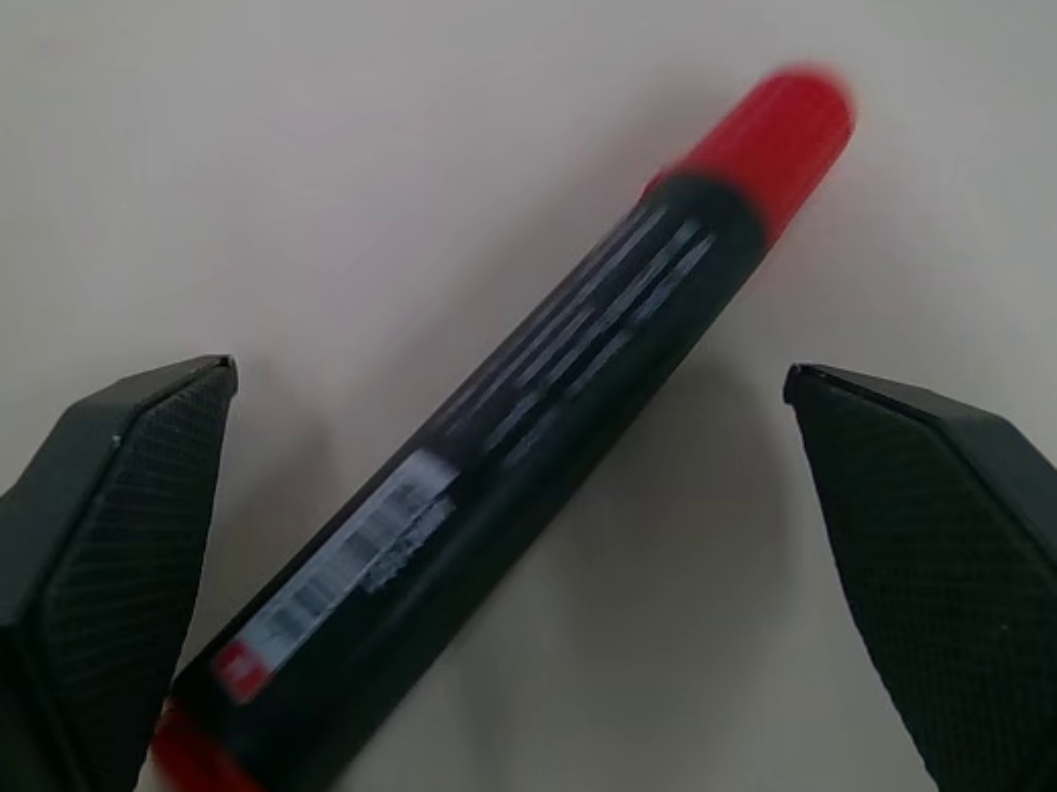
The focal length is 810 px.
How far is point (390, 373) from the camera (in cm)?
10.4
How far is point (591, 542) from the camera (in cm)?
9.6
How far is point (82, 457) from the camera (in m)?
0.07
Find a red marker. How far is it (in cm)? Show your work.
Pixel: (522, 461)
Endpoints: (457, 389), (570, 498)
Apparent size = √((570 − 457)² + (498 − 389)²) = 157 px
Real size ≈ 1.7 cm
Distance from the camera = focal length × real size / apparent size = 810 × 1.7 / 157 = 8.8 cm
